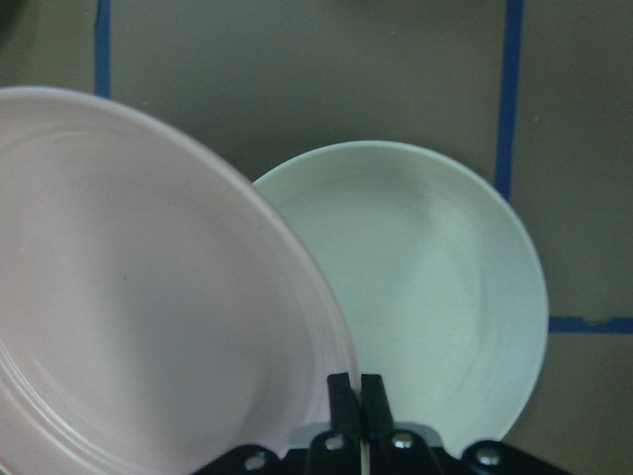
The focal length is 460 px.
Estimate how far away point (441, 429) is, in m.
0.27
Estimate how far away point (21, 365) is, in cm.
18.9
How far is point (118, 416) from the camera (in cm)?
18.9
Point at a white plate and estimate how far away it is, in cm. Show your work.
Position in the image: (427, 259)
Endpoints: (353, 143), (513, 423)
Apparent size = √((513 - 353)² + (423 - 143)²) = 322 px
Real size ≈ 17.8 cm
Distance = focal length · real size / apparent size = 460 · 17.8 / 322 = 25.4 cm
